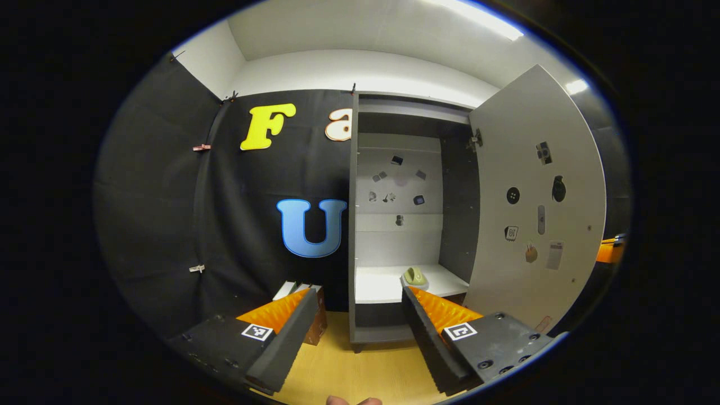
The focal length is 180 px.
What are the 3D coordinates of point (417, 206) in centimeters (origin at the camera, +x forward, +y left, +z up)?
(71.9, -24.4, -0.5)

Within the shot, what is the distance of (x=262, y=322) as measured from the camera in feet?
0.260

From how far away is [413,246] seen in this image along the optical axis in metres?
0.703

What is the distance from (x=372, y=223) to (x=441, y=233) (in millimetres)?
307

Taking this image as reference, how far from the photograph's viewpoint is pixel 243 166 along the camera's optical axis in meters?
0.734

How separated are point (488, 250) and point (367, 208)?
479 millimetres

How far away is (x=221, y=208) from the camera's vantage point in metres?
0.689

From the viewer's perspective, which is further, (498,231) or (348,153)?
(348,153)

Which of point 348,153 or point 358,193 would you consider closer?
point 358,193

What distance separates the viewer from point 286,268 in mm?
787

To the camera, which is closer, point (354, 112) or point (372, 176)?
point (354, 112)

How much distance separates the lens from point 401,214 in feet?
2.348

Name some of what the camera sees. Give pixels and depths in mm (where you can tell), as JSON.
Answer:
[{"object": "grey cabinet", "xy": [394, 115], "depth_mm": 469}, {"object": "wooden table", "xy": [360, 371]}]

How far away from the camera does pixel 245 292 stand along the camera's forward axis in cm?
72.2

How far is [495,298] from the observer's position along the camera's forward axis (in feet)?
0.913

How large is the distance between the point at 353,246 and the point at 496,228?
1.179ft

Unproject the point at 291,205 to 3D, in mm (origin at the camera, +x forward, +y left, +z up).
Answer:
(792, 315, 0)

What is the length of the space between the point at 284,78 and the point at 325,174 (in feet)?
2.656
